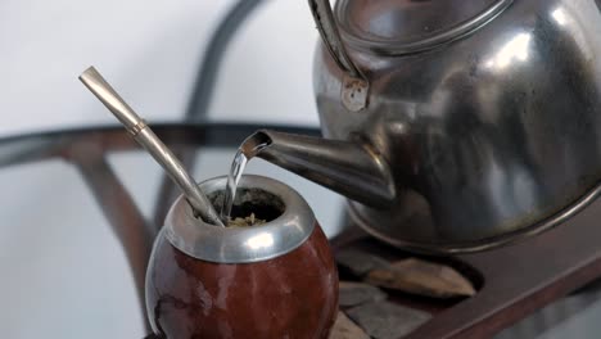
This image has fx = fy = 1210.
Distance of the bombilla straw at [150, 144] relative to the kettle spout at [331, 165]?
[1] 2.3 cm [2] 10.9 cm [3] 5.0 cm [4] 23.9 cm
2
What's the camera depth reading for the bombilla straw at [150, 144]?
[1] 52.9 cm [2] 32.3 cm
1
